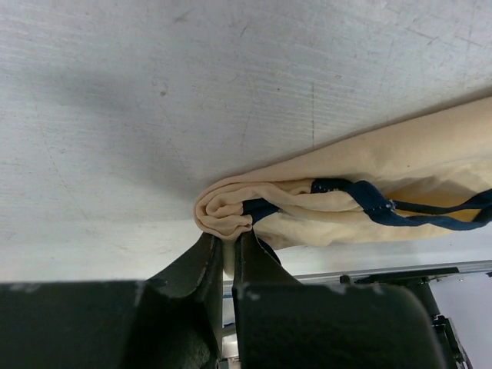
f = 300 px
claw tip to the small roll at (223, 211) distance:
0.9 inches
